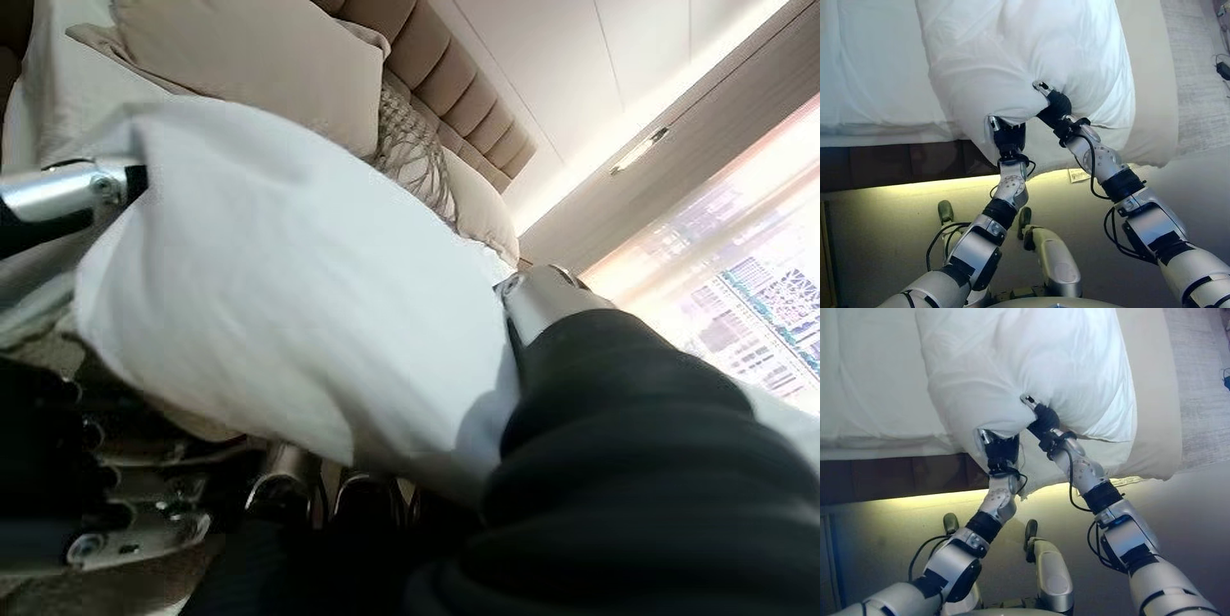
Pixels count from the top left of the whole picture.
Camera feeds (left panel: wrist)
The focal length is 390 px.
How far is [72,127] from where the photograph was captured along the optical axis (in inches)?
18.88

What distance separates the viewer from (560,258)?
2.929 metres

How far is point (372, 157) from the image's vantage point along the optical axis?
1107mm
